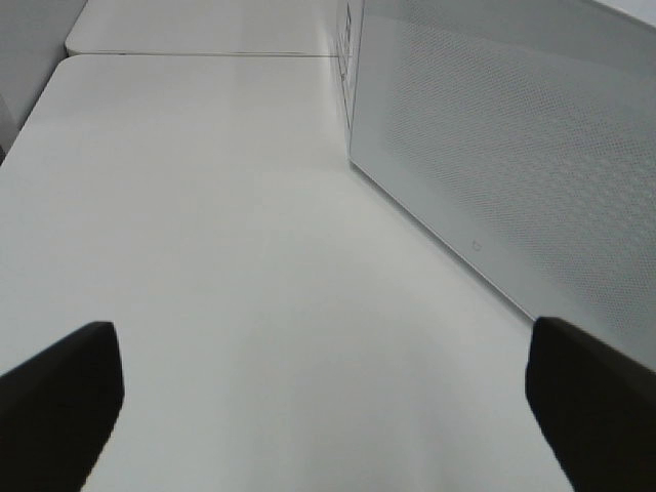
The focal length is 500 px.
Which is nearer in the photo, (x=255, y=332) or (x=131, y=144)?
(x=255, y=332)

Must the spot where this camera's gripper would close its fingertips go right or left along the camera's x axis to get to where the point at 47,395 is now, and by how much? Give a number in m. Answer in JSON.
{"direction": "left", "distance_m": 0.049}

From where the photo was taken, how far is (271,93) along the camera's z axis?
576mm

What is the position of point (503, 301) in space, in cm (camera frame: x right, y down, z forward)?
(13.5, 6.0, 38.7)

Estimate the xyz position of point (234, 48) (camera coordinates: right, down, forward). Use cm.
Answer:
(-11.7, -22.4, 65.1)

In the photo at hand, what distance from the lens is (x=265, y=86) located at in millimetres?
585

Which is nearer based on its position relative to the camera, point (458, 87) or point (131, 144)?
point (458, 87)

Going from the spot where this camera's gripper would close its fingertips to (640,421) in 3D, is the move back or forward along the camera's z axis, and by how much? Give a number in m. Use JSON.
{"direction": "back", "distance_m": 0.037}

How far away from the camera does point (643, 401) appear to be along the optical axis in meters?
0.083

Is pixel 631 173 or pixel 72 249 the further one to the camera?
pixel 72 249

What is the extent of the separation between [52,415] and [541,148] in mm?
275

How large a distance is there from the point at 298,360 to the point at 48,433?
0.266m

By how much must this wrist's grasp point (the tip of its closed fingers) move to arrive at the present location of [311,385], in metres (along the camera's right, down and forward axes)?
(-0.010, 0.076, 0.216)

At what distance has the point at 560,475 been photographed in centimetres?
30.0

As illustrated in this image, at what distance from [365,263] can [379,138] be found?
108 mm

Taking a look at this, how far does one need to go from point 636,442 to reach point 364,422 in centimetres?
25.3

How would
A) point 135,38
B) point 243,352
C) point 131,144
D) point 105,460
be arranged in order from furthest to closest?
1. point 135,38
2. point 131,144
3. point 243,352
4. point 105,460

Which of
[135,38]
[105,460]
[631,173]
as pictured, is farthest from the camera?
[135,38]

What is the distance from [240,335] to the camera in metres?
0.362

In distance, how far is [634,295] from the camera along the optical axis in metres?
0.277

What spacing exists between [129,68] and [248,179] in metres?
0.251

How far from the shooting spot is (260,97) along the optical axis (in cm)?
56.9

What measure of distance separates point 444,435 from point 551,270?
0.406 ft

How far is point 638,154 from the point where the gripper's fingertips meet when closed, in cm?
20.3

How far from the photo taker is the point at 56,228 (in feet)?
1.417

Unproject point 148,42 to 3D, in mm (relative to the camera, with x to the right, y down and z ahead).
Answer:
(-229, -234, 658)

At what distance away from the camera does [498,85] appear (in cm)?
30.0
